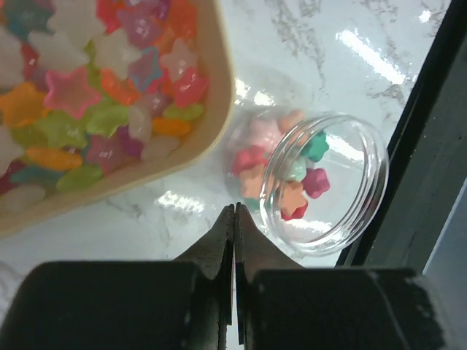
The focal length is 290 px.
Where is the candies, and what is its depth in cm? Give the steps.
Location: (73, 95)
Edges: (69, 73), (75, 118)
Size in the image = sqrt((75 - 69)**2 + (118 - 73)**2) = 45 px
Real size ~ 1.9 cm
Depth = focal length * real size / size in the image = 290 * 1.9 / 45 = 12.2 cm
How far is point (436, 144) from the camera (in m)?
0.30
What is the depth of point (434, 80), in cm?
28.0
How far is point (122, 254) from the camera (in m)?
0.18
